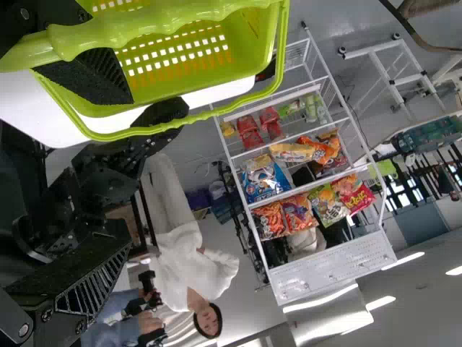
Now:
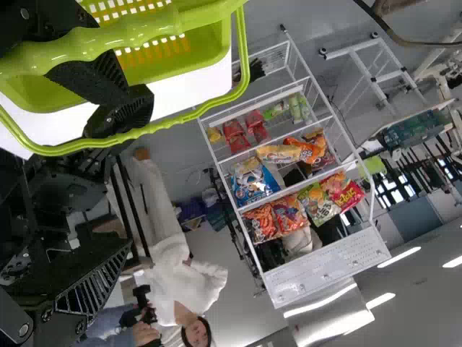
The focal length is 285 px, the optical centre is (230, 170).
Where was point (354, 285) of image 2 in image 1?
[355, 285]
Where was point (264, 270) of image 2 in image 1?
[269, 267]
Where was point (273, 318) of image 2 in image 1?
[272, 313]
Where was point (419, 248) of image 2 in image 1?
[423, 253]
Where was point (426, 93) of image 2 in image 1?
[443, 98]
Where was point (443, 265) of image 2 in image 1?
[446, 272]
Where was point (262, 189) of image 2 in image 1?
[272, 187]
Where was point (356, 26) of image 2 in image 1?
[378, 26]
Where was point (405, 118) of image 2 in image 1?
[422, 123]
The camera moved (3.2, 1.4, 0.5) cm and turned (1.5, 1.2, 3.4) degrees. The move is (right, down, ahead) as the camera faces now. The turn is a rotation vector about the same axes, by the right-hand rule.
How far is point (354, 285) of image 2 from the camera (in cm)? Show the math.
Same point in image 1: (355, 285)
Lens distortion: small
Corrected for the turn = (355, 285) rotated by (-1.5, -1.2, -3.4) degrees = (356, 285)
Parallax in x = 356 - 354 = 2 px, too small to triangulate
Depth ≈ 348.8 cm
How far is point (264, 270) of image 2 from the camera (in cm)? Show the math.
Same point in image 1: (269, 267)
Lens distortion: small
Corrected for the turn = (269, 267) rotated by (-1.5, -1.2, -3.4) degrees = (269, 273)
Parallax in x = 269 - 264 = 5 px, too small to triangulate
Depth ≈ 317.0 cm
